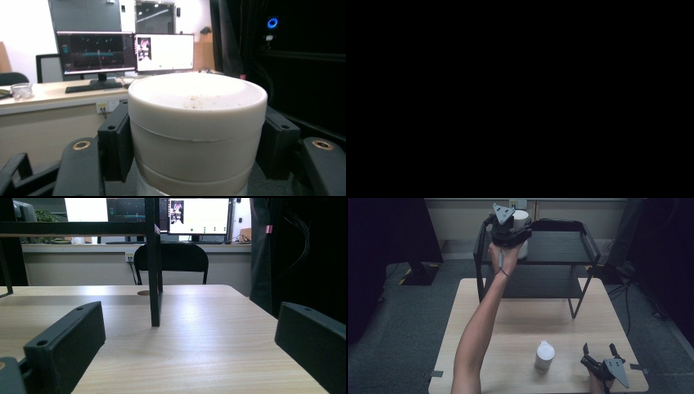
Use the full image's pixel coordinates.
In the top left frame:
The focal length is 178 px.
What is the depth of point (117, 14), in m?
2.781
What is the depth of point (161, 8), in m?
3.119
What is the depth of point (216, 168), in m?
0.062
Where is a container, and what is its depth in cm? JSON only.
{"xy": [196, 126], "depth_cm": 5.7}
